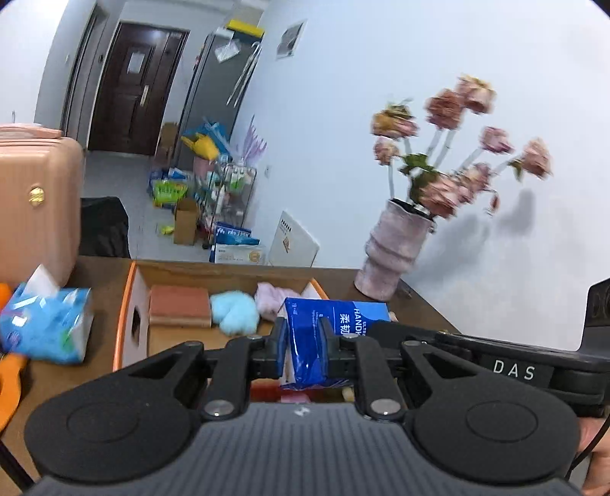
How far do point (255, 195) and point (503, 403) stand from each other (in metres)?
2.04

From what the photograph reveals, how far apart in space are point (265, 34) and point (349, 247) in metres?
2.53

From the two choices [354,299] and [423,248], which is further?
[423,248]

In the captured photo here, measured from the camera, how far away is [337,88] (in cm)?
124.9

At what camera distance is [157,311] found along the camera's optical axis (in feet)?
1.24

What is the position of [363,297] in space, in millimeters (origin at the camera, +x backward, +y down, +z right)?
(-697, 106, 150)

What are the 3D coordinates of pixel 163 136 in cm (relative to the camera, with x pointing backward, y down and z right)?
(-347.9, -169.7, -201.3)

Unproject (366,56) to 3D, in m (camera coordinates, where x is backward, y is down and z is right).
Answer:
(-1.064, -0.914, 0.288)

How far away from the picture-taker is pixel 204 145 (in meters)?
2.30

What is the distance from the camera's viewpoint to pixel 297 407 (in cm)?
6.2

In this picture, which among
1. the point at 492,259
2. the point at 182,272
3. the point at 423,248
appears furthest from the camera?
the point at 423,248

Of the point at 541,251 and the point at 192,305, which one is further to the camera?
the point at 541,251

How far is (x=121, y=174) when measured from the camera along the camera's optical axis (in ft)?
9.61

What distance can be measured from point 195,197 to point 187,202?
268 mm

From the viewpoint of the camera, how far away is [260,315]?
46.7 centimetres

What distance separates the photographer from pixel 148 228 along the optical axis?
81.66 inches

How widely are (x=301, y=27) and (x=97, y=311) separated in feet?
7.17

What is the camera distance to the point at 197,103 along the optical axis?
7.814 feet

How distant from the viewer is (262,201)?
6.206ft

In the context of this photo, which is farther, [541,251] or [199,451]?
[541,251]

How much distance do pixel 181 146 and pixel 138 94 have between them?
1964mm

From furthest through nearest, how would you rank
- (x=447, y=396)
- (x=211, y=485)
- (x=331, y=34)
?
1. (x=331, y=34)
2. (x=447, y=396)
3. (x=211, y=485)

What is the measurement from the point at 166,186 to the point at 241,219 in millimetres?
942
